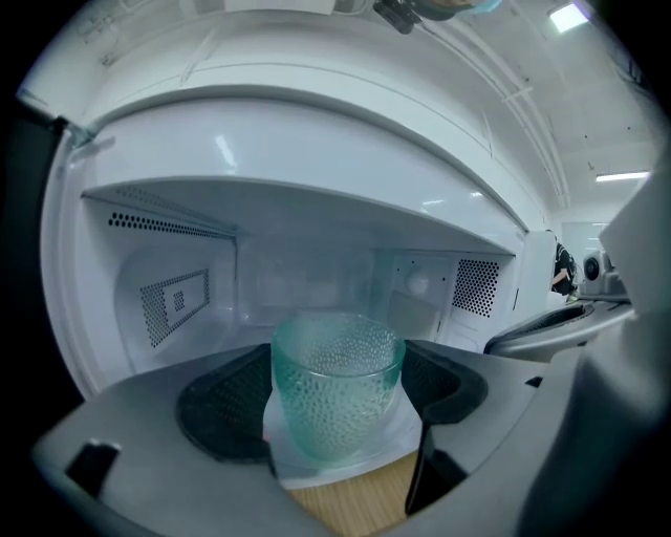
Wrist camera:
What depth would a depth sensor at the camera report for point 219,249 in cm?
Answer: Roughly 21.1 cm.
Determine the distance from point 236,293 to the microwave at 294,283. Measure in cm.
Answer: Roughly 11.1 cm.
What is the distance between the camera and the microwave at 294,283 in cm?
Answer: Roughly 31.1 cm.
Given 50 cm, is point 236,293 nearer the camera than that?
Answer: Yes.
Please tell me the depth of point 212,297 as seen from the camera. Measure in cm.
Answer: Roughly 20.7 cm.
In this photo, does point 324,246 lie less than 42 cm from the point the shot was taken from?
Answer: Yes.
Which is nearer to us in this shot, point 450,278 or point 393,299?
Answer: Point 450,278.
